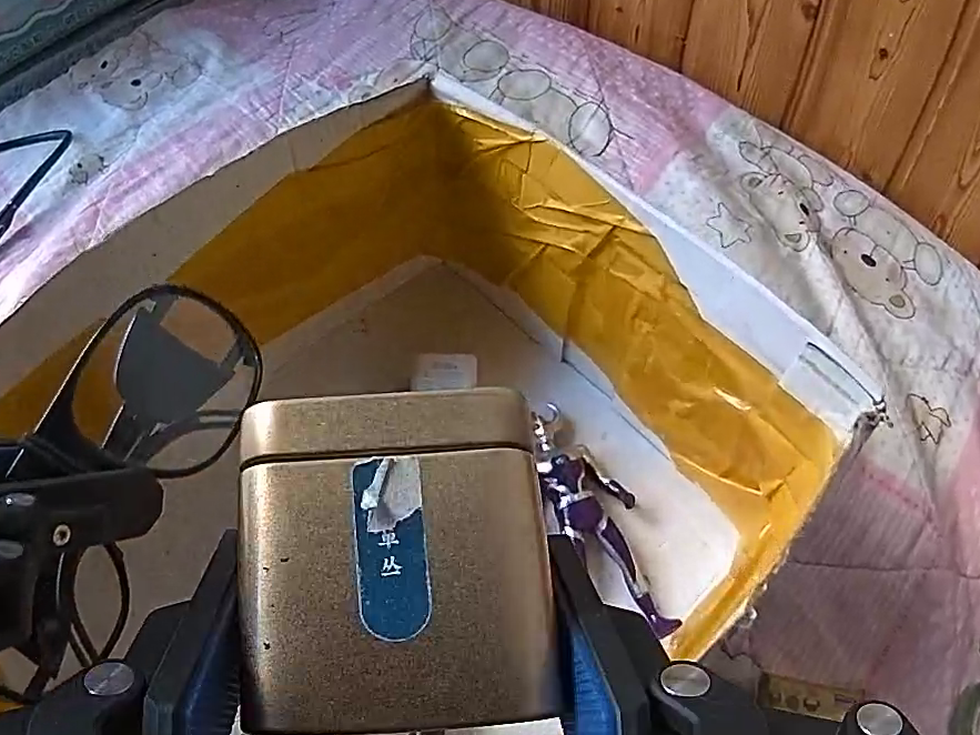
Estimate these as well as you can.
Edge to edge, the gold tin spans 4.4 cm.
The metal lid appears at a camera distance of 10.2 cm.
